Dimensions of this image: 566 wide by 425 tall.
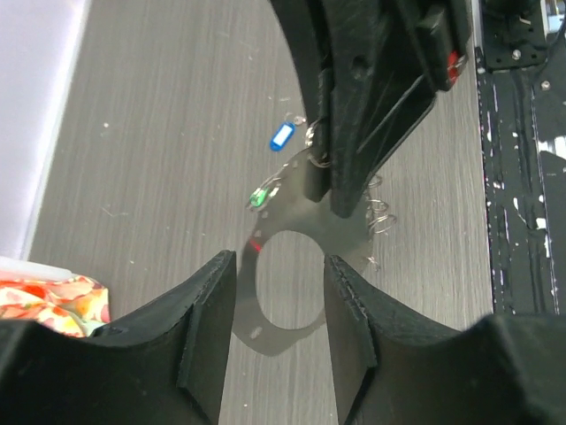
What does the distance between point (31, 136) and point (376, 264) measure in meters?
0.64

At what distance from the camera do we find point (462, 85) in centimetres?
50.6

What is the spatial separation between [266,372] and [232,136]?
34.2 centimetres

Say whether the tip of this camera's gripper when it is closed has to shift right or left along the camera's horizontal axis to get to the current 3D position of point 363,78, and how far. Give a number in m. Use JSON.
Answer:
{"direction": "right", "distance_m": 0.034}

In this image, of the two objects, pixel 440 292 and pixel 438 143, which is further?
pixel 438 143

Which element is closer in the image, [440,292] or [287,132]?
[440,292]

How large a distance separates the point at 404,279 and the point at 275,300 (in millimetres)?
165

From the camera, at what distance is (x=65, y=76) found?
742 mm

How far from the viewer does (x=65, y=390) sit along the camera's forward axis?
40 mm

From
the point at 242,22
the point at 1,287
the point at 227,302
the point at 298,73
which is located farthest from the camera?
the point at 242,22

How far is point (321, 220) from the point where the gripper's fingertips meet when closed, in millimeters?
67

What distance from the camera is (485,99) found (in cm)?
49.1

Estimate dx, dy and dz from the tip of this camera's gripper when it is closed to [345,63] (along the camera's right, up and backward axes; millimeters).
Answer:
(27, 78, -3)

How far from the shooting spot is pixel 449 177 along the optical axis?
478 mm

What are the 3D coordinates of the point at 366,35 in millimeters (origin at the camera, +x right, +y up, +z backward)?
(31, 65, -140)

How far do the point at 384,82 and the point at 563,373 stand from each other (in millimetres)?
161

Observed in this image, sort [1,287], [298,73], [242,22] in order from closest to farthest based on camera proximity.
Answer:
[298,73] → [1,287] → [242,22]

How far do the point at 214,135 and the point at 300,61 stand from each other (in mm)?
451

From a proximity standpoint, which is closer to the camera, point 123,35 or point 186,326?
point 186,326

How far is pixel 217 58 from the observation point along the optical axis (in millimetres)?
644

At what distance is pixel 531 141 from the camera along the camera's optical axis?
46.0 centimetres

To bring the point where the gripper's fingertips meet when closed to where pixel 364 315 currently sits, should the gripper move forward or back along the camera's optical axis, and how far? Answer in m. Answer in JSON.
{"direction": "back", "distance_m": 0.065}

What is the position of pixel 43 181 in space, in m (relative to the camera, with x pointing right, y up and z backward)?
(-0.429, 0.055, -0.683)

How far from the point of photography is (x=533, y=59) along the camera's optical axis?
48.0 centimetres

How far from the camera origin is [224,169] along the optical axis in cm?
57.9

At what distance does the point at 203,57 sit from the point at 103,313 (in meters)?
0.44

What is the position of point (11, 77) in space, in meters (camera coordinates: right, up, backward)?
(-0.468, 0.232, -0.654)
